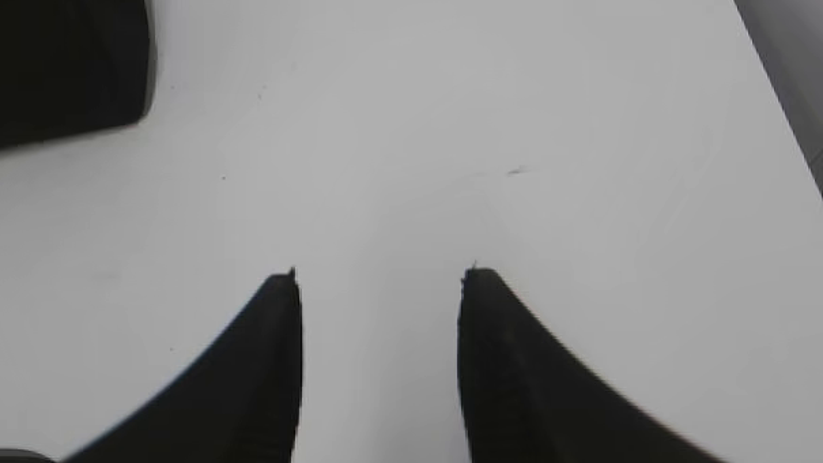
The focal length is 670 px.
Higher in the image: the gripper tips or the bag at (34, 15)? the bag at (34, 15)
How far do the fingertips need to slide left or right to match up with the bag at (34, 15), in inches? left: 6.9 inches
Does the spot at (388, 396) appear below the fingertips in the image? yes
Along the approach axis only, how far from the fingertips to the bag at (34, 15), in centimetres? around 25.7 centimetres
